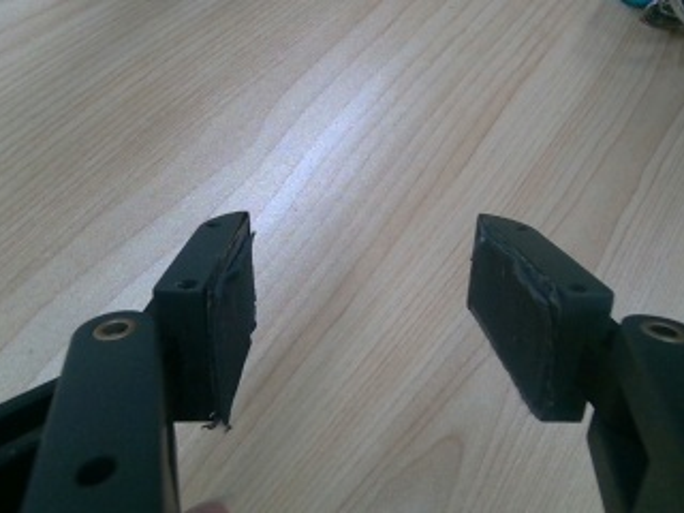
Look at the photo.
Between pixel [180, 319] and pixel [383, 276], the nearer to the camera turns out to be pixel [180, 319].
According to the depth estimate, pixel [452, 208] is 0.181 metres from the camera.
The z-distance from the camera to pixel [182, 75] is 0.180 metres.
